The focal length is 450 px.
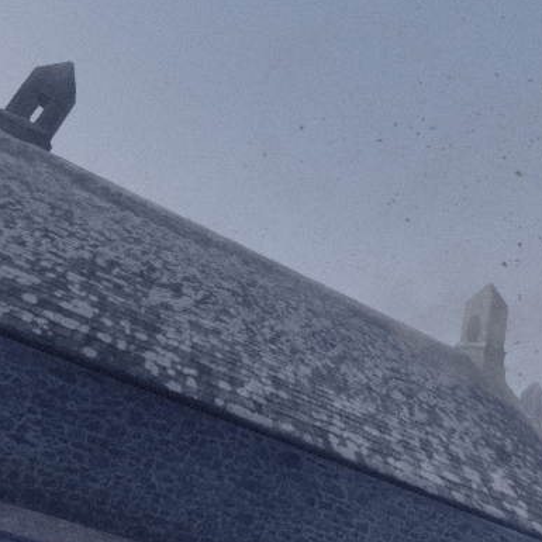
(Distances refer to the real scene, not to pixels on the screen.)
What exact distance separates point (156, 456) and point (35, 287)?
15.7ft

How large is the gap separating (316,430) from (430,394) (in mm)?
6775

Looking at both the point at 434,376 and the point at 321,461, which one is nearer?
the point at 321,461

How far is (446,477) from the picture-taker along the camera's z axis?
1366 cm

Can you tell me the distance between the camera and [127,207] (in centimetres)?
1688

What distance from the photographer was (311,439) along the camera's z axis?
38.7ft

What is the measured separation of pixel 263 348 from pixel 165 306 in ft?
10.5

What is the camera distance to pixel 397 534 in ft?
40.6

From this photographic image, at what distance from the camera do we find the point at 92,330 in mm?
10719

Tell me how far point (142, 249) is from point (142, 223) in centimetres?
200

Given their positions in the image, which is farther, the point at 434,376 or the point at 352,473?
the point at 434,376

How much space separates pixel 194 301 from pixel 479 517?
32.9 ft

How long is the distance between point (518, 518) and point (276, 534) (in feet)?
24.8

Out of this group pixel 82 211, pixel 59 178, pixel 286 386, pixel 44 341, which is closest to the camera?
pixel 44 341

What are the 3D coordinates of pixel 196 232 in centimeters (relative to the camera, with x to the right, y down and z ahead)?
(-300, -160, 1804)

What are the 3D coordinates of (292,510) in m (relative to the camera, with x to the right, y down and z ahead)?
(0.50, 5.56, 11.42)

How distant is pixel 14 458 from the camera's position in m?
9.41

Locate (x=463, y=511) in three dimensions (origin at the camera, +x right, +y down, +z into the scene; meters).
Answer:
(5.30, 6.52, 13.33)

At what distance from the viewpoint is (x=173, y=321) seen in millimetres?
12552

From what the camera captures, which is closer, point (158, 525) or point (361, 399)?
point (158, 525)

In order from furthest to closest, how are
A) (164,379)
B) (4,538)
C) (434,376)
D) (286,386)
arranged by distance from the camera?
(434,376) → (286,386) → (164,379) → (4,538)

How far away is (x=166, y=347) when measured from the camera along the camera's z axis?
11.6m

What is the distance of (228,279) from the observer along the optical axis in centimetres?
1629
